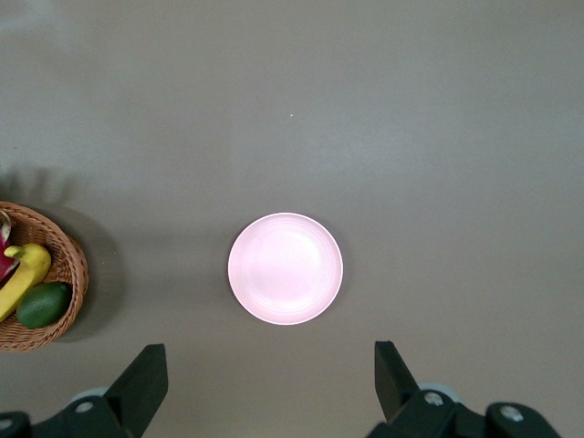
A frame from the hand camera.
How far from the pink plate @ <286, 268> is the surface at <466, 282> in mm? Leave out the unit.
326
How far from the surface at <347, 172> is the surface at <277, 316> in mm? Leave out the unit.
280
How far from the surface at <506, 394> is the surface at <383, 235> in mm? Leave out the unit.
385
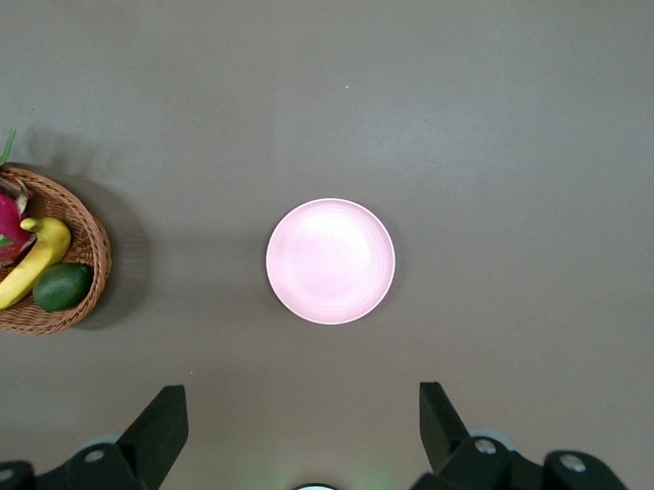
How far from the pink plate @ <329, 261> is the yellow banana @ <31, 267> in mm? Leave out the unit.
454
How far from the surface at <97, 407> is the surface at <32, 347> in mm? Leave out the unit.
151
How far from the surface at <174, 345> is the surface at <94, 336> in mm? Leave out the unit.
138
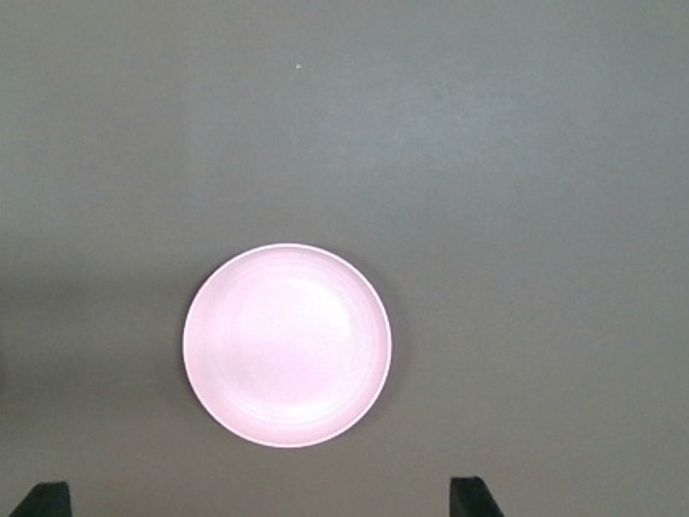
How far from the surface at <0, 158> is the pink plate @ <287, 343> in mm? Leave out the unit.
328
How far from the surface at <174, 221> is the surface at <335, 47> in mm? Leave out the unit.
224
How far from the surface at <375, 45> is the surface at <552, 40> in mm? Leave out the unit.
167
